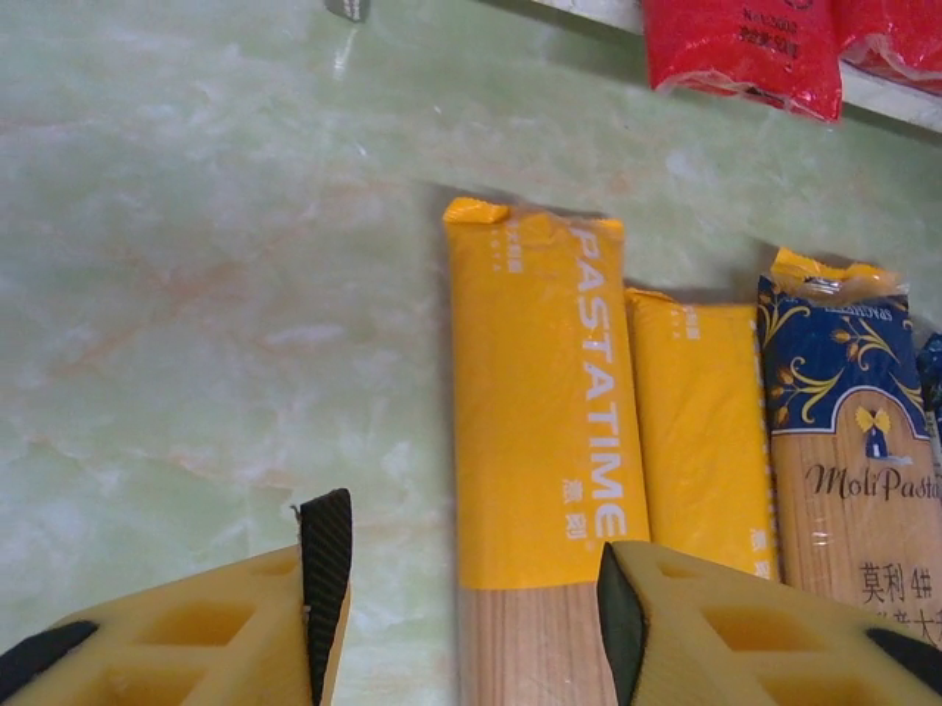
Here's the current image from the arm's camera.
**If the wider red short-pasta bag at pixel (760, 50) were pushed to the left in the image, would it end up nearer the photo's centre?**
yes

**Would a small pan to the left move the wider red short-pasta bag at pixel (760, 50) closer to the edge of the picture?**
yes

